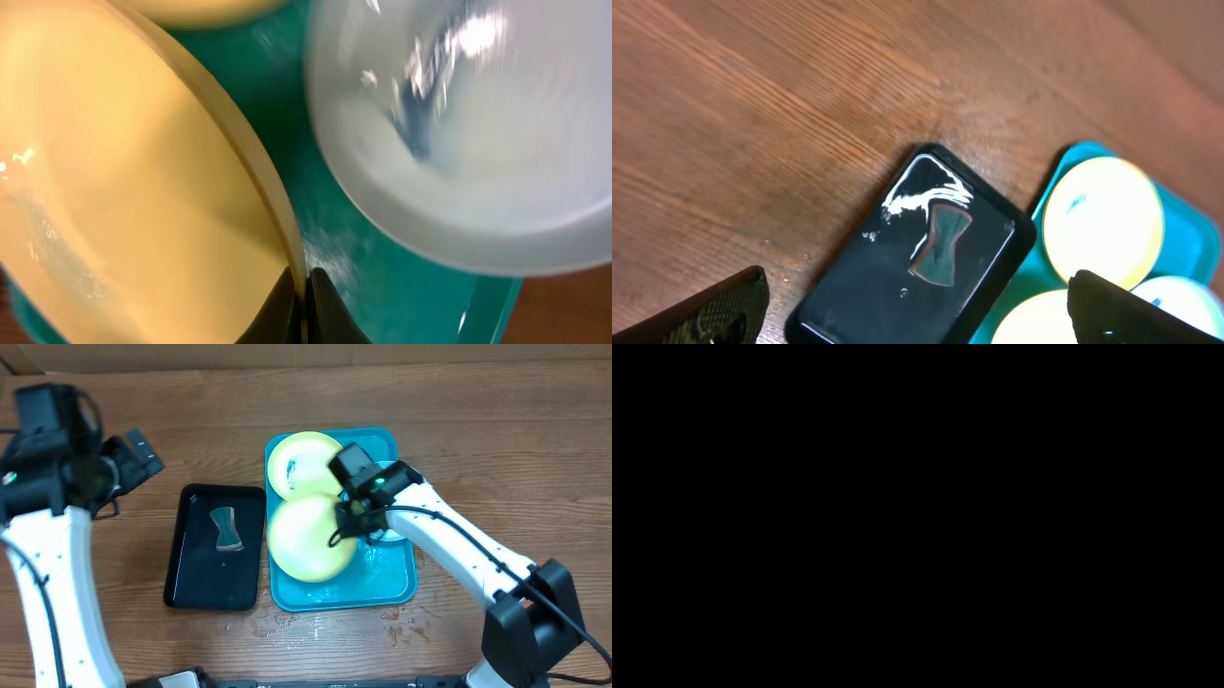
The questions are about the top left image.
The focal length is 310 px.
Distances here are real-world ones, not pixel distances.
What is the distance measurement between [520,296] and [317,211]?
14.0 centimetres

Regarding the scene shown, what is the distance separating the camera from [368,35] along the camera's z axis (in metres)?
0.153

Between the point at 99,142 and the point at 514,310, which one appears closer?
the point at 99,142

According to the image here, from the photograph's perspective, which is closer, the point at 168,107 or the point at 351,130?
the point at 168,107

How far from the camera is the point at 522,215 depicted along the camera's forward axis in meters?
0.173

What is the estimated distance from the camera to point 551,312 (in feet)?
0.639

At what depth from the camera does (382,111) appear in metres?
0.166

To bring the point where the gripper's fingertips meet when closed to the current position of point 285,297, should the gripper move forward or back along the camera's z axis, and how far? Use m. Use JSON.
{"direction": "back", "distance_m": 0.023}

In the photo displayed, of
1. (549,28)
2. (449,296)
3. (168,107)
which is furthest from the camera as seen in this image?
(449,296)

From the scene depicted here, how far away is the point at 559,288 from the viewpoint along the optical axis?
0.624 ft

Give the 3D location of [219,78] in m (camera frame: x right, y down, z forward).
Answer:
(-0.045, -0.050, 0.168)

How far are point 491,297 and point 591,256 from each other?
0.060m

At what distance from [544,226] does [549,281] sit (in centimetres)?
4.4

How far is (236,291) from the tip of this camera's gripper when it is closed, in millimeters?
25

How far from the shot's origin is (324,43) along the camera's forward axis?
0.156 meters

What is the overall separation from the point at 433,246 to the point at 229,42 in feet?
0.533

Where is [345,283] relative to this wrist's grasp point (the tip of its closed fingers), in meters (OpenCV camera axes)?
(0.027, 0.036, 0.100)

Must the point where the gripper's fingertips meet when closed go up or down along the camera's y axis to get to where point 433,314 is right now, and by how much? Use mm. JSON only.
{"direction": "down", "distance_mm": 57}

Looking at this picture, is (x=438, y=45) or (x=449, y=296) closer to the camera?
(x=438, y=45)

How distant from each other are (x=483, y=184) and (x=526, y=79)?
2.26 inches

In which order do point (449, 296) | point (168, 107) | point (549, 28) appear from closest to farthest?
point (168, 107) < point (549, 28) < point (449, 296)

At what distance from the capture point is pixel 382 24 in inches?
5.95

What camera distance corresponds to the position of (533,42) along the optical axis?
0.496 ft

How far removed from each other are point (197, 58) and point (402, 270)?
172mm

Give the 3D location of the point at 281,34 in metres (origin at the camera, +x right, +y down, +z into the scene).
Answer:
(-0.011, -0.071, 0.160)

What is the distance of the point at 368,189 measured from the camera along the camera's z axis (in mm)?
177

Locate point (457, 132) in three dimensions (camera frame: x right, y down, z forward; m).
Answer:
(0.084, -0.020, 0.168)
